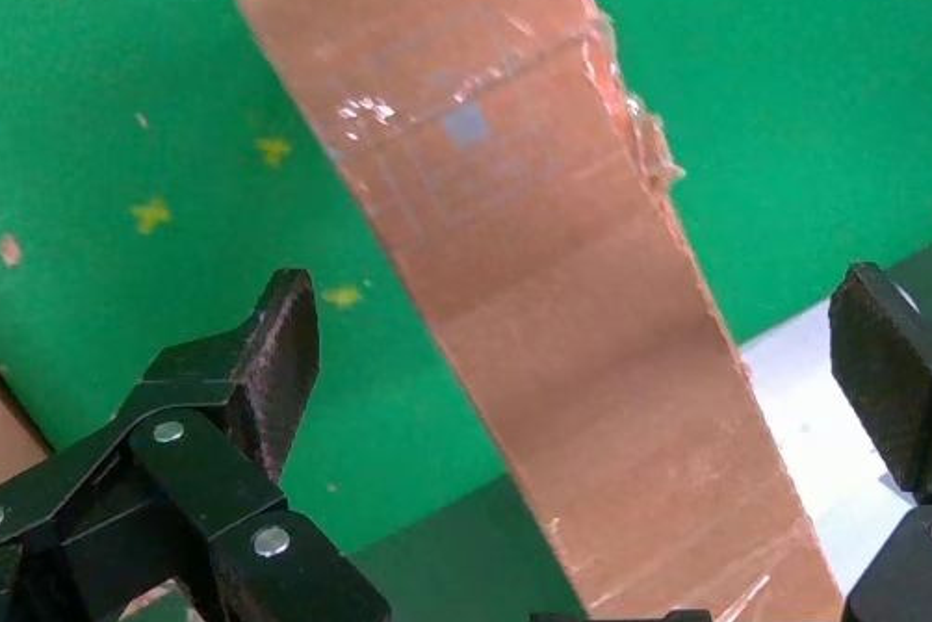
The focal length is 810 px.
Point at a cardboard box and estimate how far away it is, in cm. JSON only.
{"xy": [418, 6], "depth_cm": 12.7}
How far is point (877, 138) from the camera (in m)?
0.42
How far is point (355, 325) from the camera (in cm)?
37.4
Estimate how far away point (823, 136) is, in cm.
41.2
